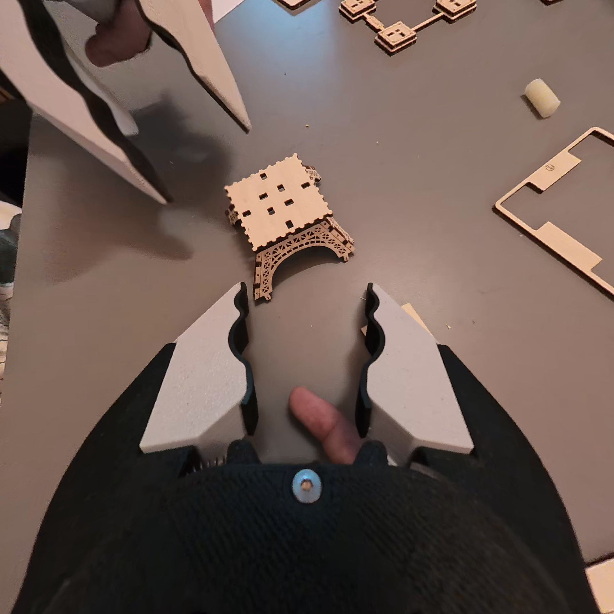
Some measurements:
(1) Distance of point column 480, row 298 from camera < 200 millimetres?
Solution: Yes
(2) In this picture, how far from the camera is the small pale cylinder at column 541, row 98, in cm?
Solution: 17.2 centimetres
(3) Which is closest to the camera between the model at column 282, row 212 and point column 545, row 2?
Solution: The model at column 282, row 212
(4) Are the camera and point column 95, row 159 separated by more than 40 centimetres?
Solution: No
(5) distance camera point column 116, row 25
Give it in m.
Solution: 0.145 metres
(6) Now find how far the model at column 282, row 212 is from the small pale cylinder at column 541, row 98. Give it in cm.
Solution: 19.4 centimetres
